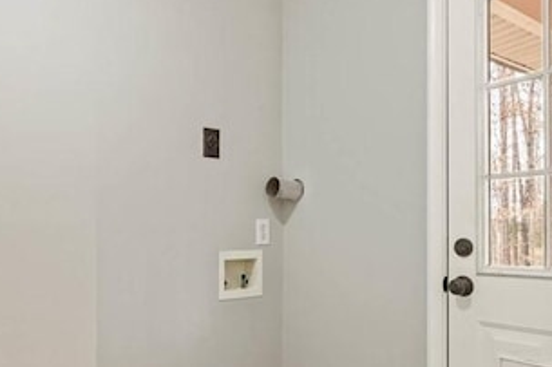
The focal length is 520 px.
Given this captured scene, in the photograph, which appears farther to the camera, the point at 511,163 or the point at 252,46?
the point at 252,46

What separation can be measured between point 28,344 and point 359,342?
130 centimetres

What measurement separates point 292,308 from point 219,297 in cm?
40

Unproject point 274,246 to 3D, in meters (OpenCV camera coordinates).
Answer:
(-0.02, 0.32, 2.50)

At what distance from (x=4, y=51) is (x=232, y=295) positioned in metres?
1.32

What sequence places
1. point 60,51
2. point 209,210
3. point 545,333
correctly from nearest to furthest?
point 545,333 < point 60,51 < point 209,210

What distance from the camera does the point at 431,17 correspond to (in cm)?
198

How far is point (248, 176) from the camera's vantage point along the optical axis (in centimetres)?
243

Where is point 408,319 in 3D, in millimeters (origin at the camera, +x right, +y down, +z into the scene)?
(497, 524, 1965)

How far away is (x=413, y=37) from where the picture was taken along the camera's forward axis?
205 centimetres

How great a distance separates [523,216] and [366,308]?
2.32ft

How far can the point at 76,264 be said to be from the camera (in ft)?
6.09

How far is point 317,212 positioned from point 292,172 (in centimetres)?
26

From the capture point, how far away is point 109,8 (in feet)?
6.75

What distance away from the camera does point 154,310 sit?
2.05 m

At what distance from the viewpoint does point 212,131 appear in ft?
7.57

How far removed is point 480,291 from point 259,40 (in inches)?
58.9

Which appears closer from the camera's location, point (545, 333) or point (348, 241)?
point (545, 333)

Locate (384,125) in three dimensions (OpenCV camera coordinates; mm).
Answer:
(415, -211, 2128)

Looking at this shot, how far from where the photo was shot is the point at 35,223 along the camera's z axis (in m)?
1.77

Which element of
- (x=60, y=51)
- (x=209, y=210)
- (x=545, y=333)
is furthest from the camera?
(x=209, y=210)

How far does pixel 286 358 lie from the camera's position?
2.47 meters
